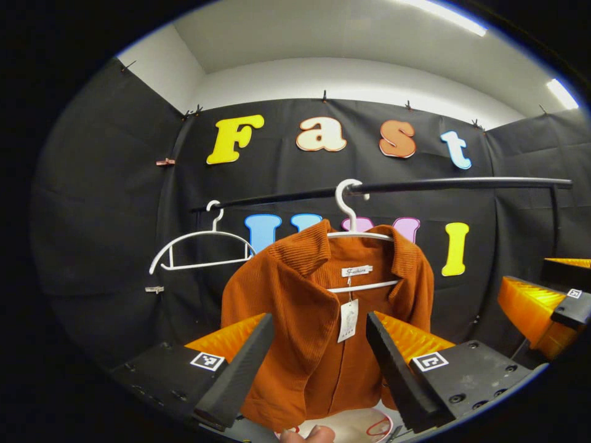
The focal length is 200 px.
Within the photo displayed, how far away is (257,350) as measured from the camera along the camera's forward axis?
10.1cm

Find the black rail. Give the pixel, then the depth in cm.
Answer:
(395, 186), 23.8 cm

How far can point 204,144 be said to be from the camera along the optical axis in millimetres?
943

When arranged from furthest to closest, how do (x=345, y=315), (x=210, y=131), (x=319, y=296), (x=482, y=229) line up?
(x=210, y=131), (x=482, y=229), (x=345, y=315), (x=319, y=296)

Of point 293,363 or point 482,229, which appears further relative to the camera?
point 482,229

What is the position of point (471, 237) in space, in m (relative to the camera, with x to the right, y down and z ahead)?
(0.870, 0.087, 0.685)

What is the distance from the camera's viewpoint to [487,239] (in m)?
0.669

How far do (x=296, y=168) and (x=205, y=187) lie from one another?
0.465m

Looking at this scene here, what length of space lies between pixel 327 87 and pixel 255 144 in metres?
0.825

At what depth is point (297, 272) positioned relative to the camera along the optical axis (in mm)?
250

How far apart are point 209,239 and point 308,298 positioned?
2.488ft

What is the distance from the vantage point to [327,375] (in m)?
0.294

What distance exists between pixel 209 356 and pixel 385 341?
0.102 metres

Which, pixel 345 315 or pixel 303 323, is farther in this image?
pixel 345 315

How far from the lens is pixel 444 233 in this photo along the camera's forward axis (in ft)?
2.337

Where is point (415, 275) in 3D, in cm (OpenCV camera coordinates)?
(21.5, 11.3, 29.7)

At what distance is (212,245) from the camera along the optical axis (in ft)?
2.857

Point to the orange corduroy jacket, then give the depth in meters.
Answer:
(321, 320), 0.241 meters

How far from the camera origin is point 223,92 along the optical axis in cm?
129.1
